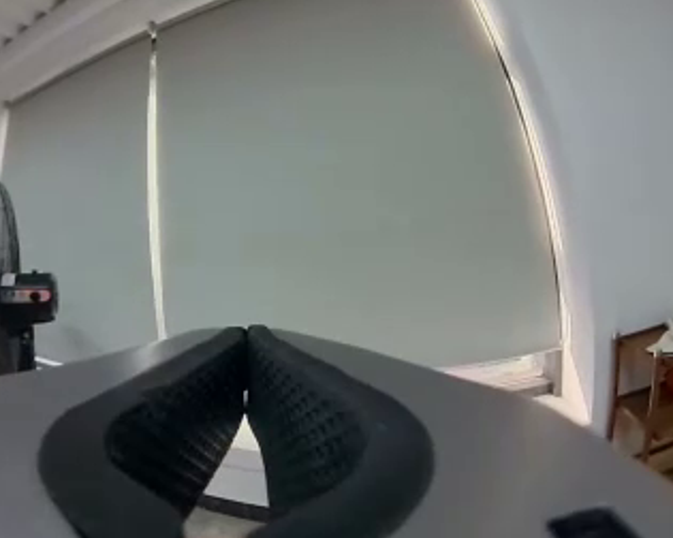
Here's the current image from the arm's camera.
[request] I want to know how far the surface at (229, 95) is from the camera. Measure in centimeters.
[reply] Estimated at 156.5 centimeters.
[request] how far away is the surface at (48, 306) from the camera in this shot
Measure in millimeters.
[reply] Maybe 868 millimeters.
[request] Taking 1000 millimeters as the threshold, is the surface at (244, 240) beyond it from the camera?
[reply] yes
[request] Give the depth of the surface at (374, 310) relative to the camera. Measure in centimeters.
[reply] Looks like 155.3 centimeters.
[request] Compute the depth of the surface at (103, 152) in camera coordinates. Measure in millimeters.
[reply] It's about 1718 millimeters away.
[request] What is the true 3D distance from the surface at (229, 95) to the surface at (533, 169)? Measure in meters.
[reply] About 1.613 meters, straight-line.
